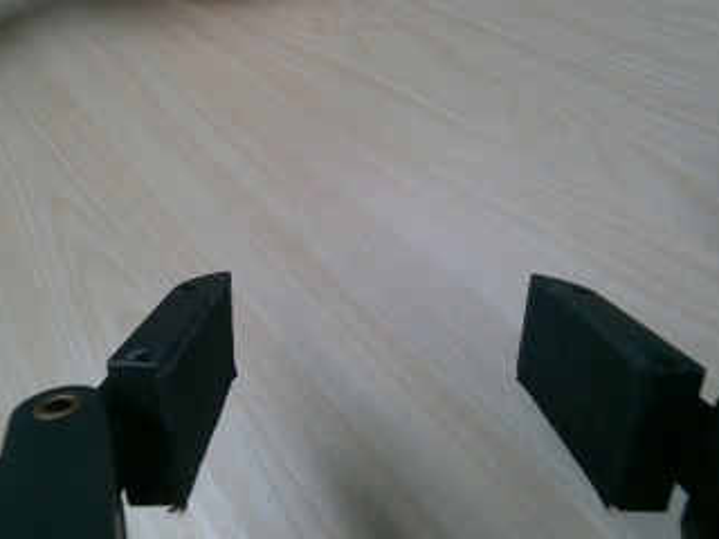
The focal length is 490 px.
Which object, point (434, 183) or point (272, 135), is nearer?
point (434, 183)

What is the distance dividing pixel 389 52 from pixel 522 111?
0.079 metres

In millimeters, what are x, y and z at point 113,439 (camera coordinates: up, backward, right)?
(-21, -59, -31)

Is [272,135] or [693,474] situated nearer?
[693,474]

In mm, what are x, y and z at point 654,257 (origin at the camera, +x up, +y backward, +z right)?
(4, -162, 94)

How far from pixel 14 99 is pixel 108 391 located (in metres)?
0.288

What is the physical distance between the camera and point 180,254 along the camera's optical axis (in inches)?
7.29

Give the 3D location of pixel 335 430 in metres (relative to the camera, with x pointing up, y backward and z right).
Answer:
(-0.046, -0.139, -0.007)

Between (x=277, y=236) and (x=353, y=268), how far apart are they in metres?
0.034

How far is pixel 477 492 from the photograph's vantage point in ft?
0.414

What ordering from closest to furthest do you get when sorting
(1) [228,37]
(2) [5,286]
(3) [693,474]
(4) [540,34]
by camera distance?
(3) [693,474]
(2) [5,286]
(4) [540,34]
(1) [228,37]

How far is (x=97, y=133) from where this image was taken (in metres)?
0.240

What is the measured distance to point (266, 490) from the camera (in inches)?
5.16

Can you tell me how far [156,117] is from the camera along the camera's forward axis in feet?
0.792

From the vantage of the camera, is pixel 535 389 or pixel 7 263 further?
pixel 7 263

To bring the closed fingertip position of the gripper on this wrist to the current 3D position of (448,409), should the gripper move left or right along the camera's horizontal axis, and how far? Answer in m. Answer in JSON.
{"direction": "right", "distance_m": 0.023}

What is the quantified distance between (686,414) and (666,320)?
0.091 meters

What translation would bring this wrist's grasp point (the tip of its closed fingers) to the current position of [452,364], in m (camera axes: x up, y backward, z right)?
(-0.022, -0.034, 0.026)

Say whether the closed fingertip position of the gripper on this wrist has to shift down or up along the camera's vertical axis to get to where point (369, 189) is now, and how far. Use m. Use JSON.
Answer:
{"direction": "up", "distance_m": 0.038}

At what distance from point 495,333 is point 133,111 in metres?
0.213

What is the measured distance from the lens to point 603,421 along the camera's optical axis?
3.06 inches

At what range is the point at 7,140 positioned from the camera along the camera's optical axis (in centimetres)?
24.8

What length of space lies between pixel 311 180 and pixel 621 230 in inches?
4.52

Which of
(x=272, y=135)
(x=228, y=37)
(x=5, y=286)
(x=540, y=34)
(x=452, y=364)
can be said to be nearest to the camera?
(x=452, y=364)

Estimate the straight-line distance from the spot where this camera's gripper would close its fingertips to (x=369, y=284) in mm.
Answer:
55

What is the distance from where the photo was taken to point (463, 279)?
0.539ft

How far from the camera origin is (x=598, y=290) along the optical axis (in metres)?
0.157
